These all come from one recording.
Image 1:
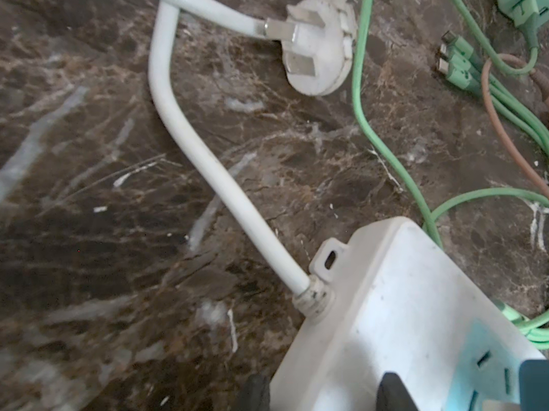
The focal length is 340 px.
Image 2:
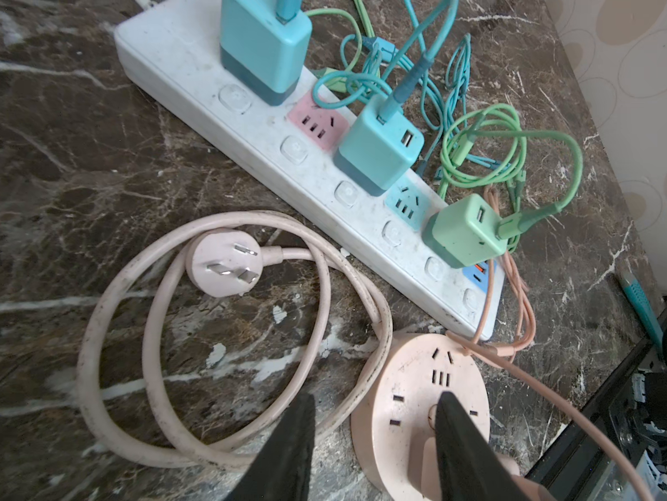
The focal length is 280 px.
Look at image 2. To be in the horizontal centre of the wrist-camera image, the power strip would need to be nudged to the right.
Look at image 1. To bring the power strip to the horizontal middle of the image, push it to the left.
